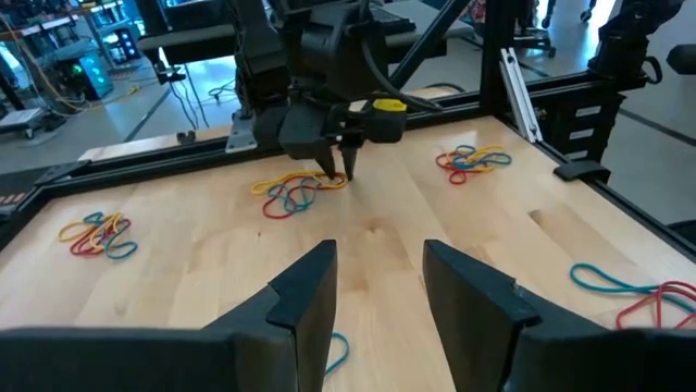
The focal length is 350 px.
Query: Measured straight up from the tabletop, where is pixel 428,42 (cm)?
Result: It's 12.9 centimetres up.
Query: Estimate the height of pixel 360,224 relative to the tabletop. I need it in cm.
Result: It's 0.0 centimetres up.
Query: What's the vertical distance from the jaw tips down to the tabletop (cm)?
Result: The drop is 17.6 centimetres.
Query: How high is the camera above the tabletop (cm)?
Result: It's 25.7 centimetres up.
